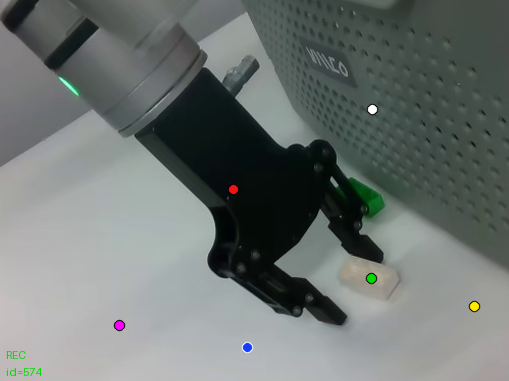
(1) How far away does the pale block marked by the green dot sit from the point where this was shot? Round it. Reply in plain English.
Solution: Depth: 35 centimetres.
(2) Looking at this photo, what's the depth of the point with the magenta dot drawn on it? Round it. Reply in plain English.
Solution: The depth is 41 centimetres.
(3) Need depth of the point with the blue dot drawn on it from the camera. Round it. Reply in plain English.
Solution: About 35 centimetres from the camera.
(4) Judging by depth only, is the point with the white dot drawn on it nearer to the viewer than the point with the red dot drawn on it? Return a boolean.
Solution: False
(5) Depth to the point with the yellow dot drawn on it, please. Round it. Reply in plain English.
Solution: 31 centimetres or so.
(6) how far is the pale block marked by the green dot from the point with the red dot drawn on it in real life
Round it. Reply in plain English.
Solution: It comes to 12 centimetres.
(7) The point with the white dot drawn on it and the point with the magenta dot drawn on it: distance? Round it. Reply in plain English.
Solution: Best guess: 22 centimetres.
